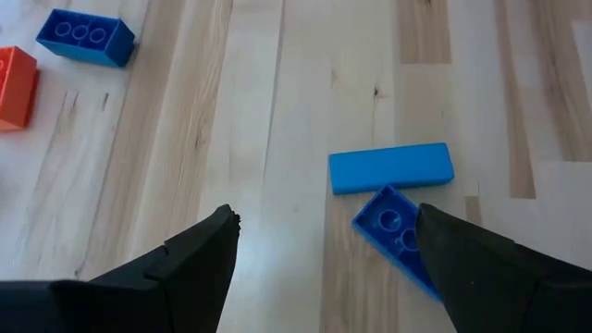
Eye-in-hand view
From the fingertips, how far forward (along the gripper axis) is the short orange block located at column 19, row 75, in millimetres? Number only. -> 151
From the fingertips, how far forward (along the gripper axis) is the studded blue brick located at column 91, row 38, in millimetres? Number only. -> 158
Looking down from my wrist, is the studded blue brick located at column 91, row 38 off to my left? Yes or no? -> yes
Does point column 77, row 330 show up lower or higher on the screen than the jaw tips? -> lower
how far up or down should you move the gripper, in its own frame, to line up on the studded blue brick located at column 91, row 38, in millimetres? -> up 73
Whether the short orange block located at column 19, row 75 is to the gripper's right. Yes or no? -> no
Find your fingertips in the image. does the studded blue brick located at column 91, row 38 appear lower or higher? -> higher
